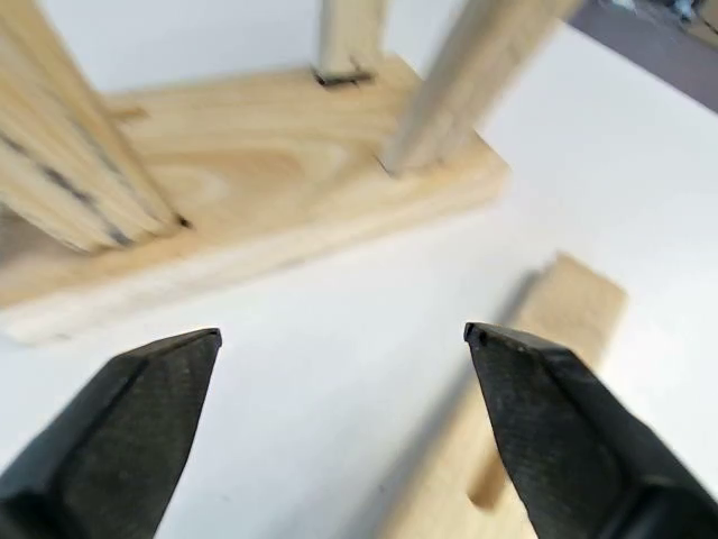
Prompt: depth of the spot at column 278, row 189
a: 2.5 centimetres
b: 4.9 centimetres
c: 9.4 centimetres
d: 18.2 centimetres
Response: d

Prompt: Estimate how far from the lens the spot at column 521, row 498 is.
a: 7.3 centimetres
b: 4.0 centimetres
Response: a

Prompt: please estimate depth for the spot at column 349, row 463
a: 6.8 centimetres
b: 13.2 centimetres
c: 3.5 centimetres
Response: b

